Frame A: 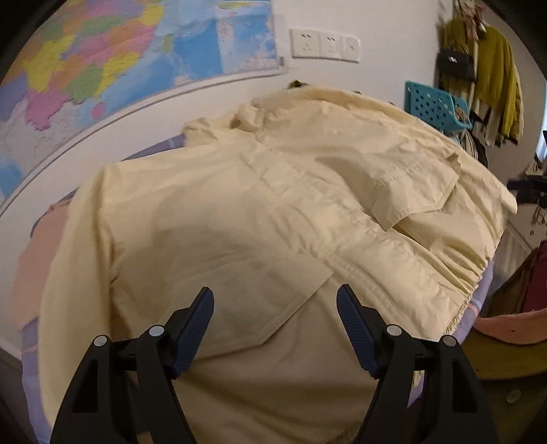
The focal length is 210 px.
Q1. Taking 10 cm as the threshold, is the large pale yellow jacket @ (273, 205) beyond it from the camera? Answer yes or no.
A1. yes

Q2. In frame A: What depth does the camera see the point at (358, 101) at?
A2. 29.4 cm

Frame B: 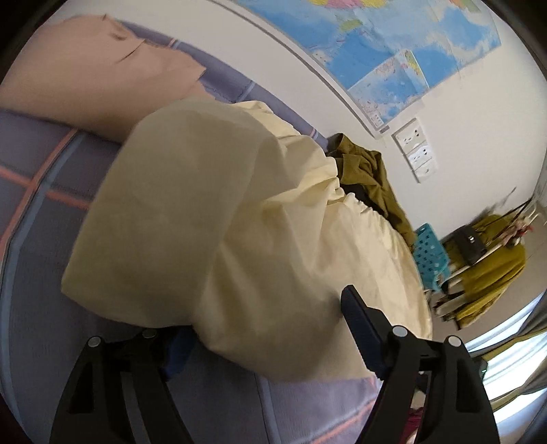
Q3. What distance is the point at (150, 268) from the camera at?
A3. 6.4 cm

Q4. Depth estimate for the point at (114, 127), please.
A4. 9.7 cm

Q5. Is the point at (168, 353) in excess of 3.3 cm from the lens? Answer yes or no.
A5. yes

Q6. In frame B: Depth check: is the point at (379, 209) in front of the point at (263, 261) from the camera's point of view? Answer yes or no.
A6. no

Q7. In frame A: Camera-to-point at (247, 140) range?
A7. 33.6 cm

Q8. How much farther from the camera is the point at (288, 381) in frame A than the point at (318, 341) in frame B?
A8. 2.3 cm

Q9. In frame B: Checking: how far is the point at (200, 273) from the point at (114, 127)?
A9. 11.8 cm

